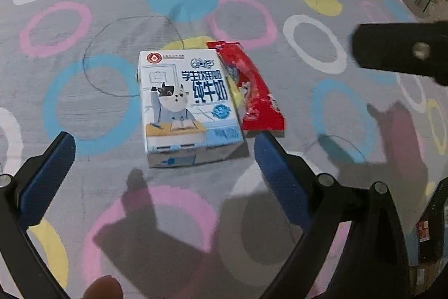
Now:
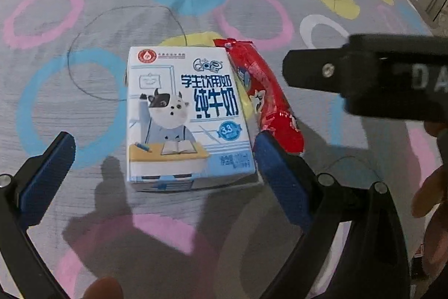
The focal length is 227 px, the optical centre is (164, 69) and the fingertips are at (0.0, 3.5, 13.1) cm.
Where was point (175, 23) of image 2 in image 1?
[172, 30]
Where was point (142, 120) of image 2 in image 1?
[154, 106]
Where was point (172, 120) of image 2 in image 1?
[177, 105]
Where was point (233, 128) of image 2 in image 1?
[224, 109]
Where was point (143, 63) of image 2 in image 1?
[151, 63]
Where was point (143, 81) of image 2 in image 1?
[152, 77]
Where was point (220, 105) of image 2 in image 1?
[213, 93]
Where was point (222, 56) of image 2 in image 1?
[213, 55]
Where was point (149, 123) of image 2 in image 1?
[160, 108]
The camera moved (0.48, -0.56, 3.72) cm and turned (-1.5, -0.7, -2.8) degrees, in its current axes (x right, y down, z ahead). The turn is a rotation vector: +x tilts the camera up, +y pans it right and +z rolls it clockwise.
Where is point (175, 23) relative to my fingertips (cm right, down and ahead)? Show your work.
Match in image 1: (172, 30)
Lens distortion: small
Without the rotation = (172, 30) rotated by (1.5, 0.7, 2.8) degrees = (177, 24)
Parallax in x = 177 - 175 = 2 px, too small to triangulate
Depth ~ 21.8 cm
Right of the camera = (x - centre x) * depth / focal length = (175 - 164) * 21.8 / 227 = 1.1 cm
Down from the camera = (y - centre y) * depth / focal length = (23 - 69) * 21.8 / 227 = -4.4 cm
Offset = (right, down, depth) - fingertips = (1.1, -4.4, 21.8) - (0.0, 3.5, 13.1) = (1.1, -7.9, 8.7) cm
If I closed now, would that point be between the fingertips? no
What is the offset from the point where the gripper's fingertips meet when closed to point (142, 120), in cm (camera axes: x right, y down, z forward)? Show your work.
Match in image 1: (154, 106)
Lens distortion: small
Without the rotation = (154, 106) rotated by (1.5, 0.7, 2.8) degrees = (155, 99)
Parallax in y = 99 - 120 = -21 px
Pixels from centre = 99 - 69 = 30 px
Depth = (focal length * move down - pixels from centre * move ahead) / parallax = (227 * (-0.56) - 30 * 3.72) / (-21) = (-127.12 - 111.6) / (-21) = -238.72 / (-21) = 11.4 cm
Right of the camera = (x - centre x) * depth / focal length = (142 - 164) * 11.4 / 227 = -1.1 cm
Down from the camera = (y - centre y) * depth / focal length = (120 - 69) * 11.4 / 227 = 2.6 cm
Offset = (right, down, depth) - fingertips = (-1.1, 2.6, 11.4) - (0.0, 3.5, 13.1) = (-1.1, -0.9, -1.7) cm
If I closed now, would that point be between the fingertips? maybe
